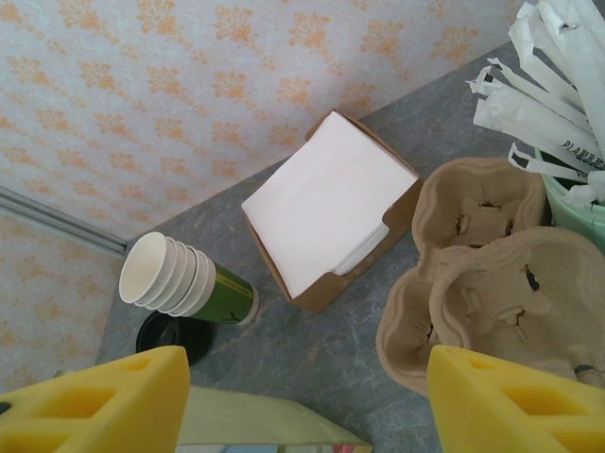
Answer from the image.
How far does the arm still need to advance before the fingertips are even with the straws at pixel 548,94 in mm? Roughly 166 mm ahead of the tips.
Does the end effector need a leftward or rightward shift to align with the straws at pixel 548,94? Pretty sure it's right.
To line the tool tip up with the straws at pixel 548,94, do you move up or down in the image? Head up to aim at the straws at pixel 548,94.
